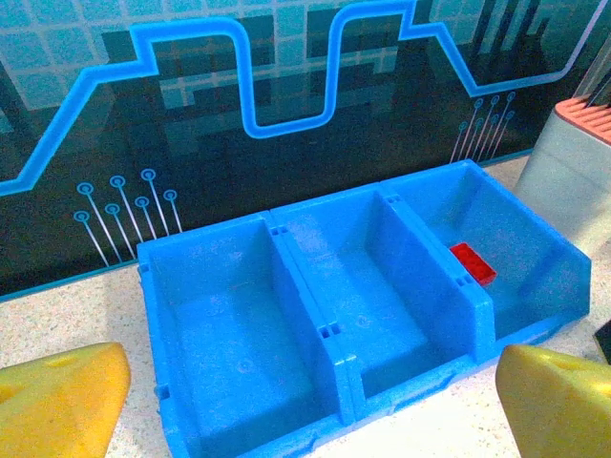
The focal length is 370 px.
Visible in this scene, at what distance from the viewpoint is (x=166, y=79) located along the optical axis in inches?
15.88

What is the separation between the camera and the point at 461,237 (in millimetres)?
568

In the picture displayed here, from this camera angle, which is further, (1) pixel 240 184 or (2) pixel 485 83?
(2) pixel 485 83

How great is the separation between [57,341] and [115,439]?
148mm

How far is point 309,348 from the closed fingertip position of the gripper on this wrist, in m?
0.305

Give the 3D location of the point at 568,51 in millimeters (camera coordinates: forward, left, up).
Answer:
(628, -449, 303)

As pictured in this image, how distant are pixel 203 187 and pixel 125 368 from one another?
1.449 feet

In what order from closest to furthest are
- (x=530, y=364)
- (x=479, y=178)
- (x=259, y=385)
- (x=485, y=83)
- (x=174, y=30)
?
(x=530, y=364)
(x=174, y=30)
(x=259, y=385)
(x=479, y=178)
(x=485, y=83)

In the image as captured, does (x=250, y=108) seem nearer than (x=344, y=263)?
Yes

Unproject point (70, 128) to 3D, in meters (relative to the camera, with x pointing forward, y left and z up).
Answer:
(0.396, 0.254, 0.108)

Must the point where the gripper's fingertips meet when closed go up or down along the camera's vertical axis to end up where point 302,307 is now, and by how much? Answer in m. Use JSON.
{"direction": "down", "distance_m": 0.045}

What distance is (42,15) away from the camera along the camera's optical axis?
32.7cm

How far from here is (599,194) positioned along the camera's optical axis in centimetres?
44.0

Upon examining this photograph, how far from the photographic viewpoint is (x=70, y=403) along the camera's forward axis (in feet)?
0.239

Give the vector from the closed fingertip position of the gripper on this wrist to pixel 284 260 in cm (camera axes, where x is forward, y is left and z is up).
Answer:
(30.2, 2.3, 0.1)

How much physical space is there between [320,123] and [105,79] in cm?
26.9

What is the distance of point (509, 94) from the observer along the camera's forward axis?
0.644m

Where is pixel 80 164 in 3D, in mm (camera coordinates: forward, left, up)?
(426, 260, 74)

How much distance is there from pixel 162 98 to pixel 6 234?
25.6 centimetres

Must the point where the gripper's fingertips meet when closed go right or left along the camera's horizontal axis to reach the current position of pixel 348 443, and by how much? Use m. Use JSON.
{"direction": "right", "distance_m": 0.043}

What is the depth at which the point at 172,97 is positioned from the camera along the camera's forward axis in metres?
0.418

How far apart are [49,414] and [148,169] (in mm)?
438

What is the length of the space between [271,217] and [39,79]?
267 millimetres

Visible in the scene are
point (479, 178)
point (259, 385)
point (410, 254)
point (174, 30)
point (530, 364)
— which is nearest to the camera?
point (530, 364)

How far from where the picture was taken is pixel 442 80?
0.561 meters

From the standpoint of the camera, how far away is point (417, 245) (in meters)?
0.427

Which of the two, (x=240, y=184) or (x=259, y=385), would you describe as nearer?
(x=259, y=385)
